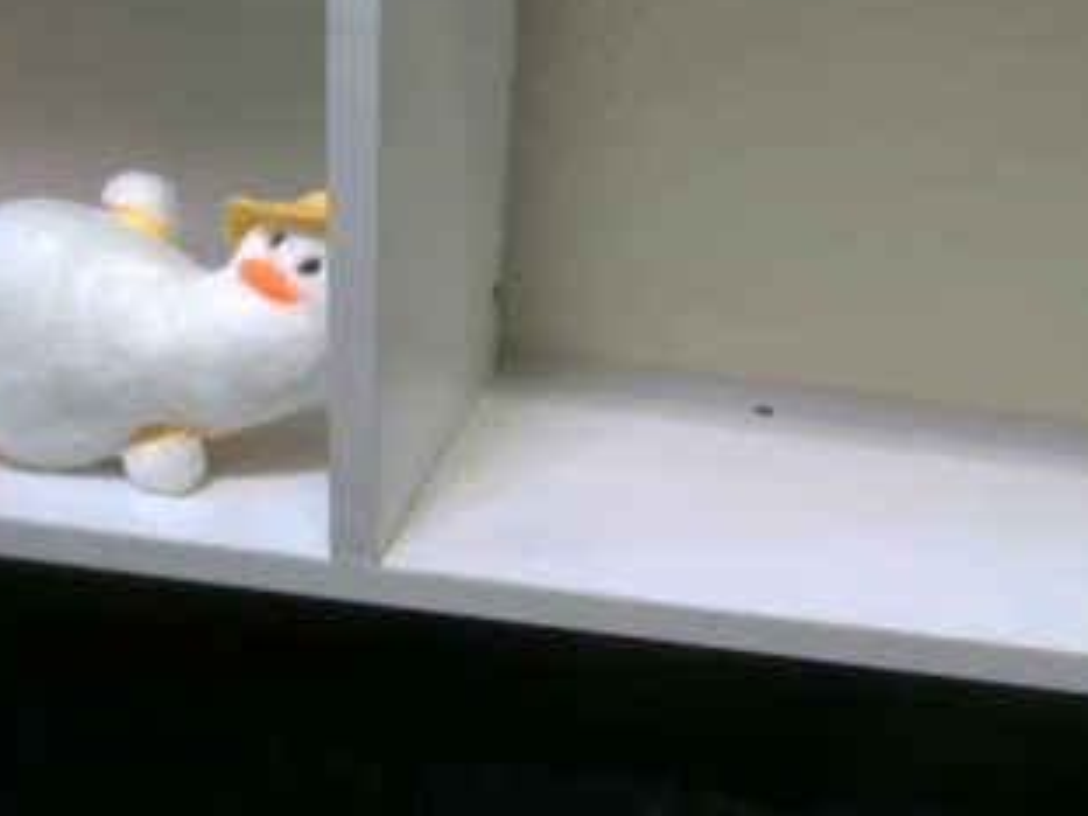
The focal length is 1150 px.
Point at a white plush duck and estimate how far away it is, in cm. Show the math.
Pixel: (117, 355)
Edges: (28, 463), (55, 202)
Size in pixels = sqrt((55 - 28)^2 + (463 - 202)^2) = 262 px
Actual size ≈ 7.6 cm
Distance = focal length * actual size / size in pixels = 1150 * 7.6 / 262 = 33.4 cm
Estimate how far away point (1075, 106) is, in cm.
43.5
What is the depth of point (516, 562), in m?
0.331
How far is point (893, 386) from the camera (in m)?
0.487
